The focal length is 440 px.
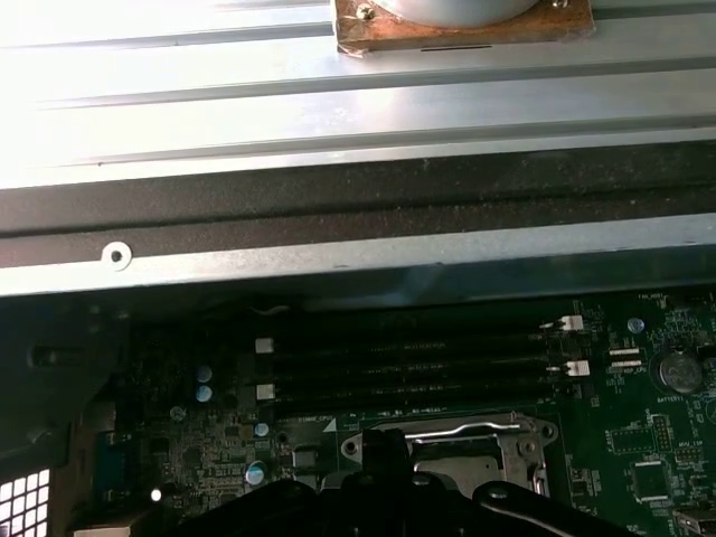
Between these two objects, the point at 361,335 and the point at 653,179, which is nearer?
the point at 653,179

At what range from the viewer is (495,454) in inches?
7.96

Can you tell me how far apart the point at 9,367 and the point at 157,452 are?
10.4 centimetres

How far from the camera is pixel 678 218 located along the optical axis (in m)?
0.075

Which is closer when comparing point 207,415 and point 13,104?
point 207,415

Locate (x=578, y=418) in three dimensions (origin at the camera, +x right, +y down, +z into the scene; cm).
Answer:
(10.6, 7.0, 21.1)

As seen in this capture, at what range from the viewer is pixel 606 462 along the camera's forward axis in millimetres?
207

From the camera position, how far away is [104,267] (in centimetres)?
7.3

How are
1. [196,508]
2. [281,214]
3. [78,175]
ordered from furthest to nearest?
[78,175], [196,508], [281,214]

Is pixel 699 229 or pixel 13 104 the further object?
pixel 13 104

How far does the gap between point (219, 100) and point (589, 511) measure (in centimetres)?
29.6

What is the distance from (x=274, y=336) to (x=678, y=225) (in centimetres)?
17.7

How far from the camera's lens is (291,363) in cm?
21.4

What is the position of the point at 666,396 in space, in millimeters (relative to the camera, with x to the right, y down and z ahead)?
(150, 60, 213)

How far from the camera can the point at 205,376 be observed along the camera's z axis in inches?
8.17

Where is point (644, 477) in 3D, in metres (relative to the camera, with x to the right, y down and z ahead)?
(0.135, 0.096, 0.206)

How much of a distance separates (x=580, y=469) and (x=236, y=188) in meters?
0.211

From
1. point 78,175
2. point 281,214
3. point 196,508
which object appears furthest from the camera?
point 78,175

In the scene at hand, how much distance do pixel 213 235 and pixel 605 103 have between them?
10.83 inches

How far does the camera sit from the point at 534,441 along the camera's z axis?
0.203 metres

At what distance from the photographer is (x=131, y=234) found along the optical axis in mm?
74

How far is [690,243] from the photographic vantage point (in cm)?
7.5

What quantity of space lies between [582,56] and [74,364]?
311 mm
